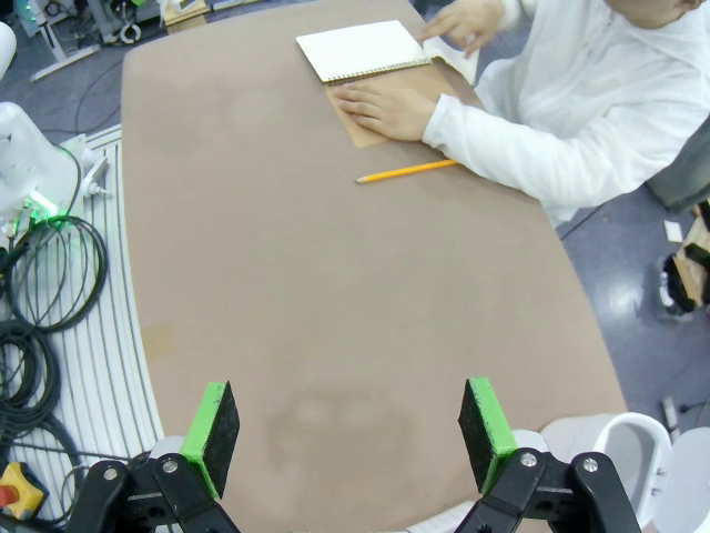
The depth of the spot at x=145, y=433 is 54.1 centimetres.
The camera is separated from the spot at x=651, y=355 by 147.2 centimetres.
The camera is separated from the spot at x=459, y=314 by 50.0 centimetres.
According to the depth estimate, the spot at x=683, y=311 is 141.9 centimetres from the camera.
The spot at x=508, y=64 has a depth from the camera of 65.3 centimetres.
